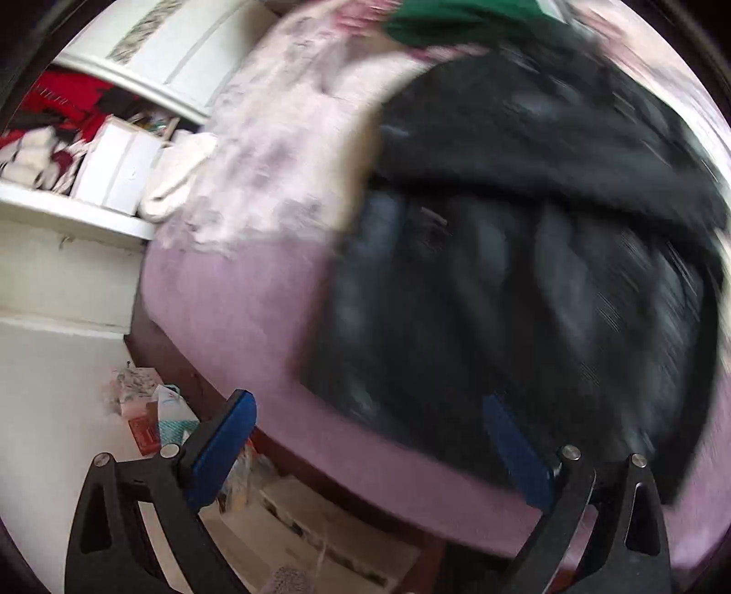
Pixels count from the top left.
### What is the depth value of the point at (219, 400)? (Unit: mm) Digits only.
1299

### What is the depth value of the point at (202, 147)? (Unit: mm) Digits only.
626

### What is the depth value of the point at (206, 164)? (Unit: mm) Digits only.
638

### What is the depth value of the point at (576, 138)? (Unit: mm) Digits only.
175

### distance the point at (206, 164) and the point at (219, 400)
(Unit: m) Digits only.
1.176

